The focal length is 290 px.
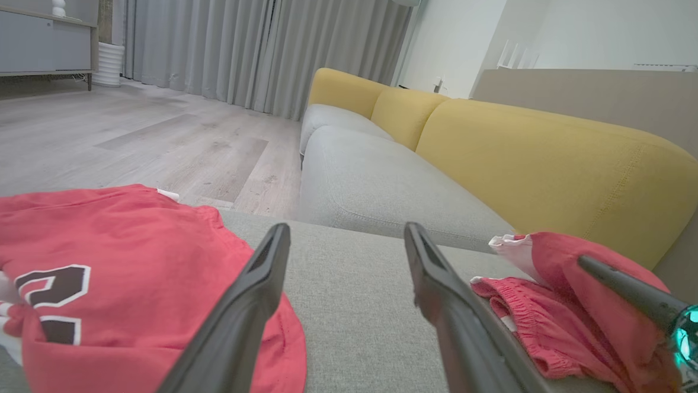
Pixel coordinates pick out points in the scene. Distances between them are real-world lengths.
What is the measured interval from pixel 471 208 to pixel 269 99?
3.128 metres

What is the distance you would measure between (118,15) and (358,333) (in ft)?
13.157

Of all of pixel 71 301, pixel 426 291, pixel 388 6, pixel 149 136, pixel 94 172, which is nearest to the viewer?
pixel 426 291

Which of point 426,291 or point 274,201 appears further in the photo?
point 274,201

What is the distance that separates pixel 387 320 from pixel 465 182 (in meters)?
0.992

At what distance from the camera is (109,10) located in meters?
2.337

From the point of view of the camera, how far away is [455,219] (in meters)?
0.691

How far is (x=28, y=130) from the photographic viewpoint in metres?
1.268

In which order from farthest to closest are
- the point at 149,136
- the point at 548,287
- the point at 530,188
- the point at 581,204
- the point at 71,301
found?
the point at 149,136 → the point at 530,188 → the point at 581,204 → the point at 548,287 → the point at 71,301

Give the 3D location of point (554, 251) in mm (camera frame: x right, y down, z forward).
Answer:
(201, 54, 280)

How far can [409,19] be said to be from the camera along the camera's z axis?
3313 mm

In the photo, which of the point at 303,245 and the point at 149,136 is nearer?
the point at 303,245

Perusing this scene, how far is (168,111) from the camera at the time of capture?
2301mm

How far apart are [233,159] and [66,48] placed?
1.464 m

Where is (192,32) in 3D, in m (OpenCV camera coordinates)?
(-1.645, -1.720, 3.036)

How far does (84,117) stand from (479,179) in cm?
212.7

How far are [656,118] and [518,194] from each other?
1.528 ft

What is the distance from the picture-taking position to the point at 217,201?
1.157 meters

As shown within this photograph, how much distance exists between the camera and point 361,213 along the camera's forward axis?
24.07 inches

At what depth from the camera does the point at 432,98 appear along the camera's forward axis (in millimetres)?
1703

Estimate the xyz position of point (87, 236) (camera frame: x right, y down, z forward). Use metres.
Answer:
(-0.216, 0.033, 0.228)

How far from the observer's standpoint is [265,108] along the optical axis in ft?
11.201

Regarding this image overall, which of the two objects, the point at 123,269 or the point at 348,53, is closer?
the point at 123,269
